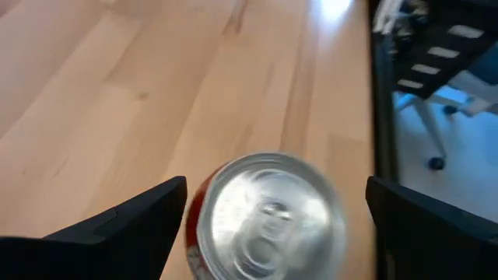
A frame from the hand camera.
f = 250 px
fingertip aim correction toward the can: left: 5 millimetres and down: 2 millimetres
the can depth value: 87 millimetres
